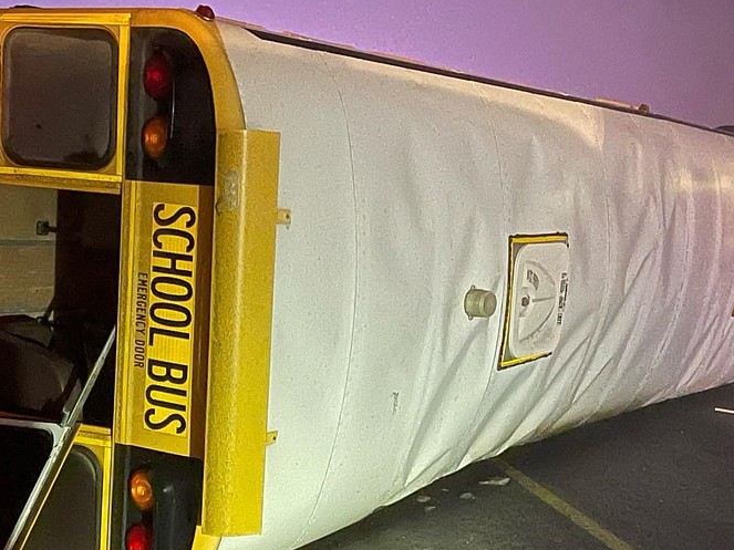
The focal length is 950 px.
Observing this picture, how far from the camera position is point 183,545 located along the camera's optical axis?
342 cm

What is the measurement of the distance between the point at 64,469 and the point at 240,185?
4.36 feet

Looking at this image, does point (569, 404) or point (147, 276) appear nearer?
point (147, 276)

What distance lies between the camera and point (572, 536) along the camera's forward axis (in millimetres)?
5064

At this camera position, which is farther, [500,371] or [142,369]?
[500,371]

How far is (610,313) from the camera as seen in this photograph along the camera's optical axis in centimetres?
590

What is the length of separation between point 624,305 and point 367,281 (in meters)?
2.79

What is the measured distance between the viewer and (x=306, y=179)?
11.4 ft

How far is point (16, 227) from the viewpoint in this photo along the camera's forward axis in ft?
15.7

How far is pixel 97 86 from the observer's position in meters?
3.42

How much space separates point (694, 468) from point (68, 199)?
4383 millimetres

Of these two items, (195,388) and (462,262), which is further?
(462,262)

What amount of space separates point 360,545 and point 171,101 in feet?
8.04

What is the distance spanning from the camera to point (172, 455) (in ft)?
11.1

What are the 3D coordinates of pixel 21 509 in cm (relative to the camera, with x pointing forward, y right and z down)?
(344, -122, 82)

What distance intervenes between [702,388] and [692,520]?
3000mm

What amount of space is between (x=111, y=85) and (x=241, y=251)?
32.2 inches

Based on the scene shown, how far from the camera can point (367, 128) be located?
3.82 metres

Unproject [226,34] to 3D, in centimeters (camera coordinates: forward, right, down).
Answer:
(331, -50, -85)

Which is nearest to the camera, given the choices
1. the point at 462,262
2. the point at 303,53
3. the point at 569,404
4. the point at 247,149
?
the point at 247,149

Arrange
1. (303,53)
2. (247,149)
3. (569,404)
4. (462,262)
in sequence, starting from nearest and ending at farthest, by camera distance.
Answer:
1. (247,149)
2. (303,53)
3. (462,262)
4. (569,404)

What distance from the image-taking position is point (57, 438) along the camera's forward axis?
3.52 metres

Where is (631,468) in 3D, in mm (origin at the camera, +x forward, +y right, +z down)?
(6329, 1745, 1270)
